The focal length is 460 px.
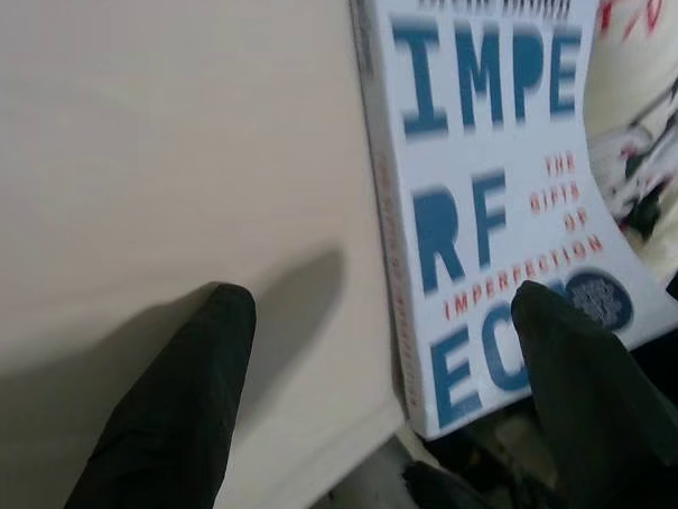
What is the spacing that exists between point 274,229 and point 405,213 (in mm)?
44

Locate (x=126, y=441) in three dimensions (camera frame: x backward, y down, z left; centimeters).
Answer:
(-6.3, 2.5, 2.9)

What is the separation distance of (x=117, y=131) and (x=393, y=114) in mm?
72

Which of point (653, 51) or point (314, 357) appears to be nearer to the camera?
point (314, 357)

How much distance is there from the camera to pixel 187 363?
73 millimetres

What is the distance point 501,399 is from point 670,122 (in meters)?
0.22

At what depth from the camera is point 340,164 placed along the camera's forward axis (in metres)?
0.13

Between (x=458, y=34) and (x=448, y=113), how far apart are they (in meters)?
0.02

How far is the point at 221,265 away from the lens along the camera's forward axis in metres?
0.10

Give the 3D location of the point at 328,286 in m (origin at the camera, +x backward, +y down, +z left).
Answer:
(-0.134, 0.009, 0.003)

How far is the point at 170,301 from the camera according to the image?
0.10 metres

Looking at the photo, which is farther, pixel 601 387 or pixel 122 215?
pixel 122 215

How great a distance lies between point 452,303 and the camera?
16.1cm

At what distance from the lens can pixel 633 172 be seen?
0.33 metres

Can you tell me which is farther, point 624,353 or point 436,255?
point 436,255

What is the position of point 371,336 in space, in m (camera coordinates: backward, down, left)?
(-0.154, 0.027, -0.011)

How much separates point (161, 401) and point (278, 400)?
6.5 centimetres

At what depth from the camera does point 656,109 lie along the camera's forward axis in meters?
0.27

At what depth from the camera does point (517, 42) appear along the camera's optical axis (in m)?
0.16

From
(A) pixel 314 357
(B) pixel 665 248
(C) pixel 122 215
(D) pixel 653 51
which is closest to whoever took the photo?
(C) pixel 122 215

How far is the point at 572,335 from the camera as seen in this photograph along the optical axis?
7.8cm

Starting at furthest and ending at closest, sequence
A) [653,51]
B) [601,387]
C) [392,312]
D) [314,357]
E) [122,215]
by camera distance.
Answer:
[653,51]
[392,312]
[314,357]
[122,215]
[601,387]

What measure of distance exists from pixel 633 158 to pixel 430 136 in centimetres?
24.7
